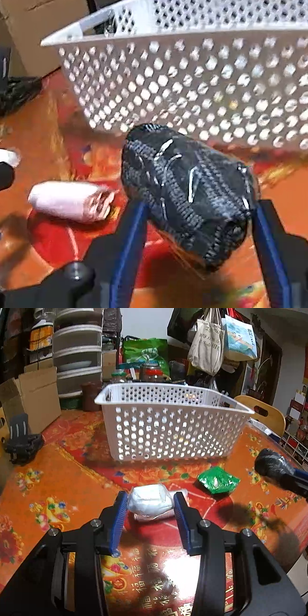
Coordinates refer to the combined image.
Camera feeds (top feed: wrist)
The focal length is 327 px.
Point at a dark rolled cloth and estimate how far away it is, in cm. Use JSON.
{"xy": [187, 191], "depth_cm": 11.6}
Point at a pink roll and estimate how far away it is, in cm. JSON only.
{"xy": [70, 202], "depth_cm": 23.6}
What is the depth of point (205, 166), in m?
0.122
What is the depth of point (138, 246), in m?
0.098
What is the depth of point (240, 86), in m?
0.249
